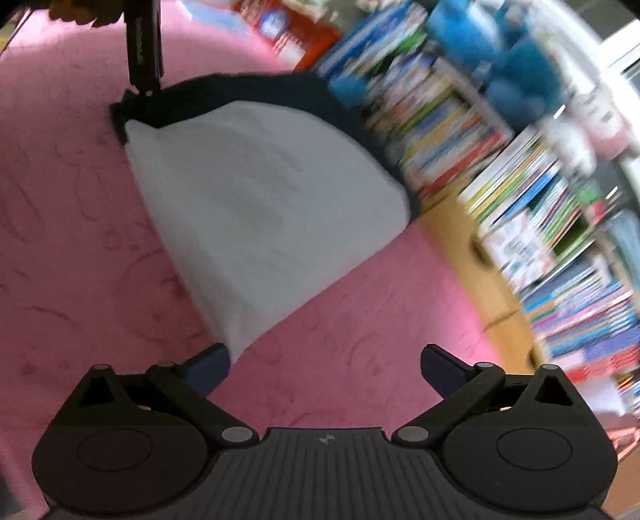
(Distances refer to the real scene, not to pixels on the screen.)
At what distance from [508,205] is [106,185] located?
61.5 centimetres

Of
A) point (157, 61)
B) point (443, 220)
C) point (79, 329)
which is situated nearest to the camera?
point (79, 329)

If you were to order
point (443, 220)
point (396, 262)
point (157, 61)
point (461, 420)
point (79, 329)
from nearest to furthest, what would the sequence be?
point (461, 420)
point (79, 329)
point (157, 61)
point (396, 262)
point (443, 220)

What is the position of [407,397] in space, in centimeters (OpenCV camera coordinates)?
(8.2, 11.9, 27.2)

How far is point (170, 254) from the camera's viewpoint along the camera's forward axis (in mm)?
193

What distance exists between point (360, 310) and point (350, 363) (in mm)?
62

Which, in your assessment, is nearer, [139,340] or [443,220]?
[139,340]

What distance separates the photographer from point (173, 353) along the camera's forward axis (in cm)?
16.1

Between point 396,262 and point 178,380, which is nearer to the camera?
point 178,380

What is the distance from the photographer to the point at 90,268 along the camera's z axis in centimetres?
14.8

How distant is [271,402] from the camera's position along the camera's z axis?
0.186 meters

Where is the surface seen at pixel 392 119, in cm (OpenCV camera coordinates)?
(14.1, -31.6, 55.0)

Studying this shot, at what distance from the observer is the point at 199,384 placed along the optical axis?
96 mm

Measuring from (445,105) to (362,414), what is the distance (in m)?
0.557

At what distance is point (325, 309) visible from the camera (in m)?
0.265

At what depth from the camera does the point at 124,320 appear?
0.150 m

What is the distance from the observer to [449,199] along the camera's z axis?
0.527 meters

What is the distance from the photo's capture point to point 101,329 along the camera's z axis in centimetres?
13.8

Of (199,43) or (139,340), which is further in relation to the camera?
(199,43)

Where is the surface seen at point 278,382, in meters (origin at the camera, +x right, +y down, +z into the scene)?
(-0.030, 0.073, 0.197)

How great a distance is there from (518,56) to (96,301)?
2.320 feet

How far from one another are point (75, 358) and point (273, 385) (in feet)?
0.420

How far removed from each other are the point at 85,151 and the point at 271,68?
48.8 centimetres
